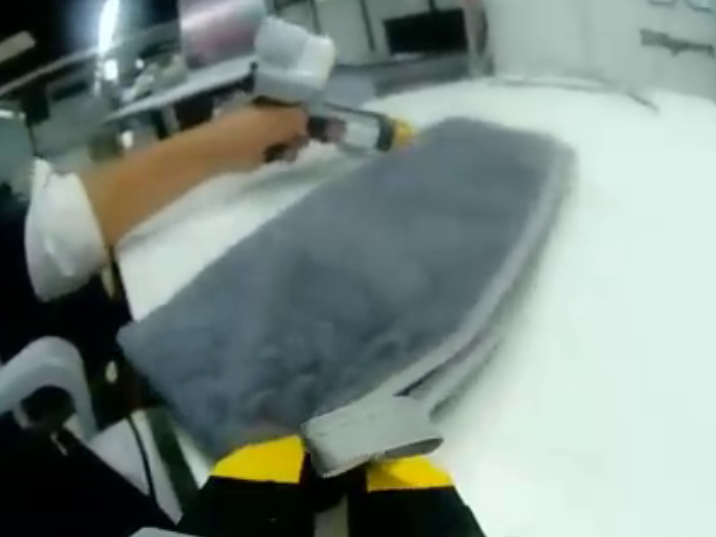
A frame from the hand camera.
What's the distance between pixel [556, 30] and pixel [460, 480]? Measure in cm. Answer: Roughly 304 cm.
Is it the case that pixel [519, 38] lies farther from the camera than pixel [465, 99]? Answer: Yep.
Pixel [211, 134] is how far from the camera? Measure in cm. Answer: Roughly 34 cm.
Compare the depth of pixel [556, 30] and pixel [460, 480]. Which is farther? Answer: Pixel [556, 30].
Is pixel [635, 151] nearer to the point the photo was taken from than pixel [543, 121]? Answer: Yep.
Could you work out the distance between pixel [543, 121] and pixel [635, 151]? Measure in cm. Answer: Roughly 17 cm.
